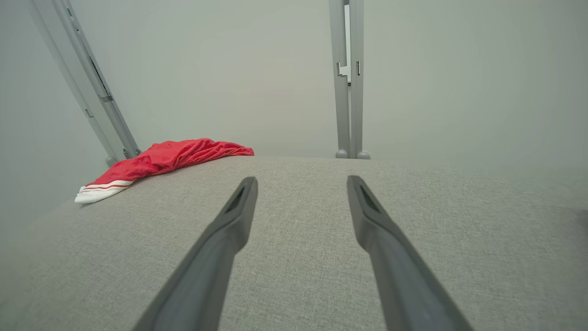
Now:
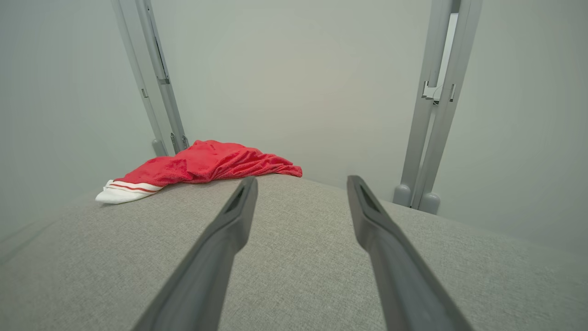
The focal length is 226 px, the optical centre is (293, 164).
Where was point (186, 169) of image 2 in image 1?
[151, 162]
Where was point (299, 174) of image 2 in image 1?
[251, 154]
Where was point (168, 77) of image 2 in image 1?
[110, 94]
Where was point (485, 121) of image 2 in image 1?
[385, 86]
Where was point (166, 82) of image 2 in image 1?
[109, 99]
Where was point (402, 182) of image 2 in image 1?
[340, 148]
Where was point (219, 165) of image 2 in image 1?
[179, 155]
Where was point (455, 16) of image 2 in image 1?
[347, 7]
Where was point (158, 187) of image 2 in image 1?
[129, 182]
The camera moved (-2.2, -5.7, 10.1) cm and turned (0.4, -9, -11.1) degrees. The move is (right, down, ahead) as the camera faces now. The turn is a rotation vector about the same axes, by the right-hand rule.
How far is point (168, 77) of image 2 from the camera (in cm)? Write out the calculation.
In image 1: (110, 94)
Lens distortion: small
With the camera's turn undone = (110, 94) rotated by (-0.4, 9, 11.1) degrees = (177, 75)
Disparity in x = 177 - 168 = 9 px, too small to triangulate
Depth ~ 98.1 cm
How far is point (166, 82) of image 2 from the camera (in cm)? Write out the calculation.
In image 1: (109, 99)
Lens distortion: small
With the camera's turn undone = (109, 99) rotated by (-0.4, 9, 11.1) degrees = (175, 80)
Disparity in x = 175 - 166 = 9 px, too small to triangulate
Depth ~ 98.9 cm
